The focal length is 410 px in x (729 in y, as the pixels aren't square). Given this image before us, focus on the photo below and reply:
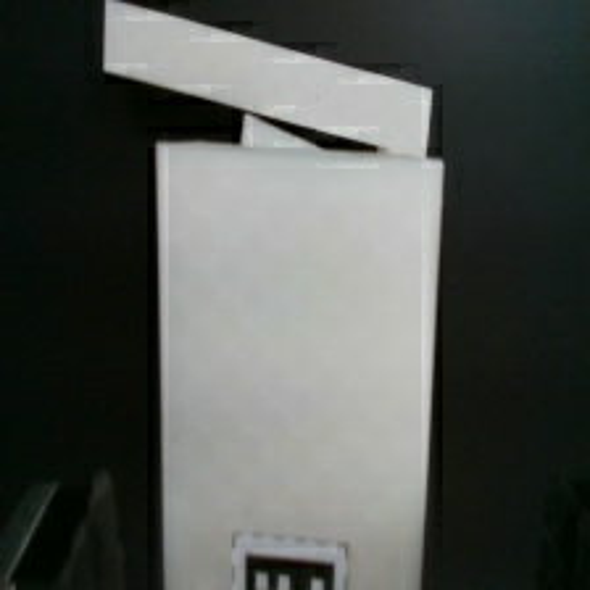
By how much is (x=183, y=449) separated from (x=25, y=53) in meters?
0.218

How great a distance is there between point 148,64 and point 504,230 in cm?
21.5

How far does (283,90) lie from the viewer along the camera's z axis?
0.218 metres

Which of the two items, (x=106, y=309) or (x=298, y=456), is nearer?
(x=298, y=456)

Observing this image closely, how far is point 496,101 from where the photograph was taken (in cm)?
25.3

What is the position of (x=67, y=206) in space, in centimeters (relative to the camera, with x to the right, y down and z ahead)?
(-13.8, -2.8, 24.8)

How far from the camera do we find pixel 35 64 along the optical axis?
0.238 meters

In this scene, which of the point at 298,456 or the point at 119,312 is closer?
the point at 298,456

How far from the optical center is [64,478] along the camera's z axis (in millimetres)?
268

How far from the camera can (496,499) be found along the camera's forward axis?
281mm

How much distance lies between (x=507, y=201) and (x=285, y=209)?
218 mm

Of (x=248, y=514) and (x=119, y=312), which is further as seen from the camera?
(x=119, y=312)

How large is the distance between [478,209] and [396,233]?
195mm

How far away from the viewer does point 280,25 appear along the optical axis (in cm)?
24.2

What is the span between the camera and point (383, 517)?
0.316 ft

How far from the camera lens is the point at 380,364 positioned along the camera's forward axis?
0.092 metres

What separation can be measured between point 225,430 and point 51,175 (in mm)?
209

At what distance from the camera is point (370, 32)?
24.5 centimetres

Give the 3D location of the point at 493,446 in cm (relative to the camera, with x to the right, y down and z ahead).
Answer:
(12.9, 5.8, 27.7)

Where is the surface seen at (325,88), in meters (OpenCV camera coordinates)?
(0.014, -0.060, 0.219)

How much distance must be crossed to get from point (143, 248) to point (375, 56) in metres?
0.153
